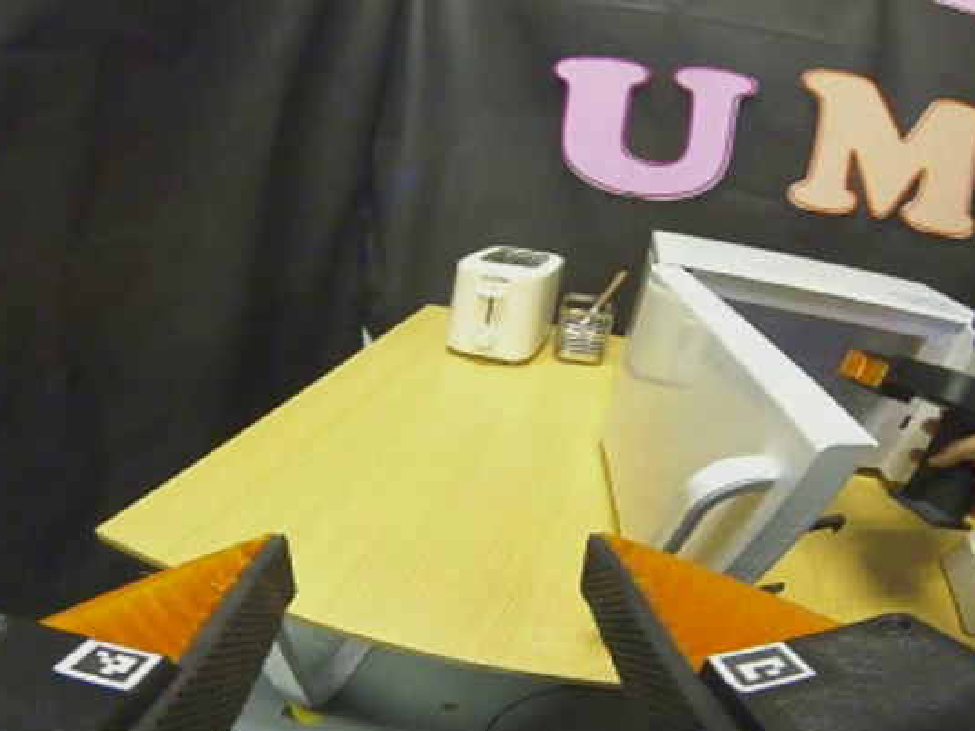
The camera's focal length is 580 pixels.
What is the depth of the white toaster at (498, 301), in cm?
80.2
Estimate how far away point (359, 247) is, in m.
1.04
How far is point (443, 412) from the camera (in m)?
0.65
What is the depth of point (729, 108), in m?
0.74
